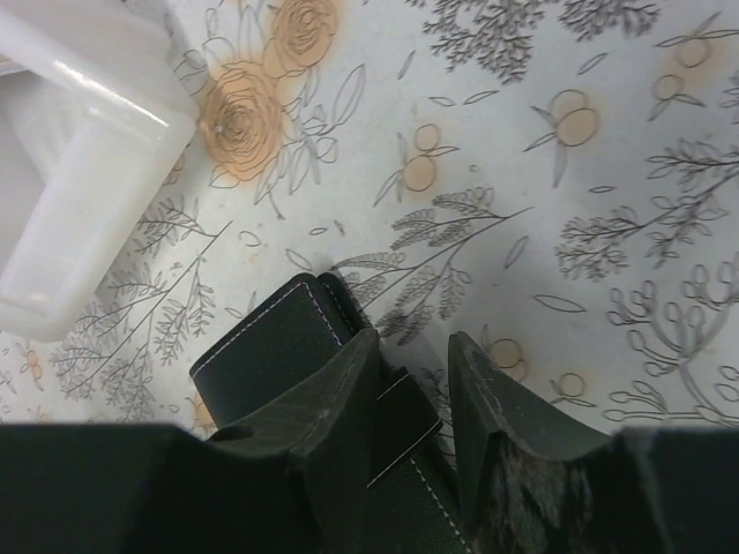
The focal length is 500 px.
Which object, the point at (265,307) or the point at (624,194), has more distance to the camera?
the point at (265,307)

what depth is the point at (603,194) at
about 0.124 m

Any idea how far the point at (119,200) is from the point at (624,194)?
about 0.160 m

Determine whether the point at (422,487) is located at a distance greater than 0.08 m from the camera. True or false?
true

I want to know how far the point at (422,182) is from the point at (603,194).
about 0.053 m

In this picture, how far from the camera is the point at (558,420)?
about 0.080 m

